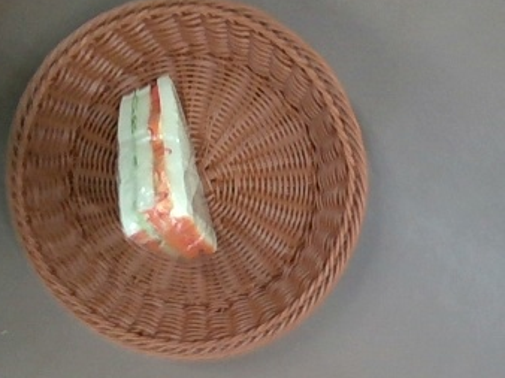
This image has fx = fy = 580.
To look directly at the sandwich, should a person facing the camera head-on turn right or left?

Right.

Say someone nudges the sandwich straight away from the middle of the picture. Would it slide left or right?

Left.

